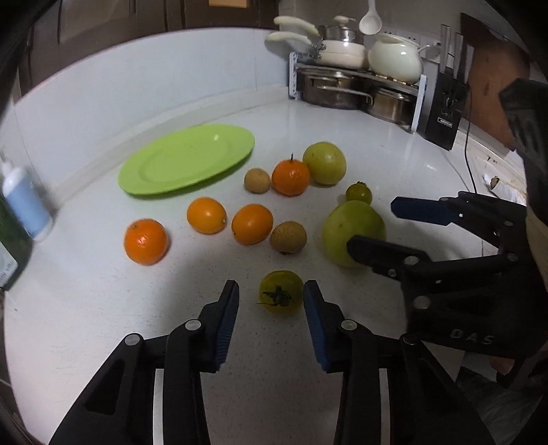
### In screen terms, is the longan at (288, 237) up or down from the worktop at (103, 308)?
up

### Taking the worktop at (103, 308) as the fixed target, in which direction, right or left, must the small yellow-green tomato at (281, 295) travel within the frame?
left

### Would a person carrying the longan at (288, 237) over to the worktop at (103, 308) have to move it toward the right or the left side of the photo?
left

